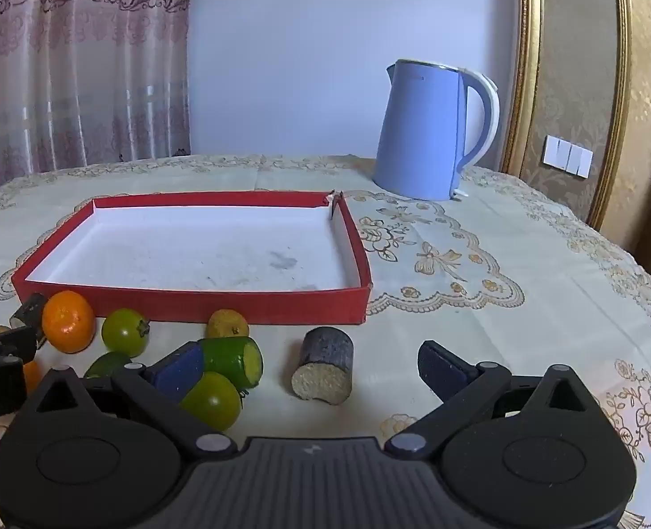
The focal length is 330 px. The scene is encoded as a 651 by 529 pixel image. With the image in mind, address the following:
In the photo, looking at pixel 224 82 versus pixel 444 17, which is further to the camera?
pixel 224 82

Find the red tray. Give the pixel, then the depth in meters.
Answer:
[190, 309], 0.221 meters

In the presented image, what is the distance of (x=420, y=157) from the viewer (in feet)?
1.626

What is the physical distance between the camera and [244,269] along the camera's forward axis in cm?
30.1

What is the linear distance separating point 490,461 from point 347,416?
145 millimetres

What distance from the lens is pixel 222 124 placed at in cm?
120.4

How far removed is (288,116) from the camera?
1127 millimetres

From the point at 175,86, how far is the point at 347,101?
0.719 meters

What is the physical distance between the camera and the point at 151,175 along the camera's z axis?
521 millimetres

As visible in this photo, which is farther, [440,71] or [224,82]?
[224,82]

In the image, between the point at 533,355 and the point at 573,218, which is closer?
the point at 533,355

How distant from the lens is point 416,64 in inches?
17.02

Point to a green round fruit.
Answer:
(214, 400)

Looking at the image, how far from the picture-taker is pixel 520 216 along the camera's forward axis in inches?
19.97

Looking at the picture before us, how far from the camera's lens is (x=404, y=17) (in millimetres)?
838

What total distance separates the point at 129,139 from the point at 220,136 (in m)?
0.371

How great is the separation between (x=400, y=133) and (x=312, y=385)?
440mm

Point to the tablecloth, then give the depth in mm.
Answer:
(470, 347), 237 mm

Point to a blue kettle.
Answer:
(430,131)

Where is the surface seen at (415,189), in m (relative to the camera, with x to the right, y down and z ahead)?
(0.147, -0.121, 0.518)

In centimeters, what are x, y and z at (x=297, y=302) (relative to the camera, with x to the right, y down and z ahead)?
(-1.9, 2.6, 22.9)
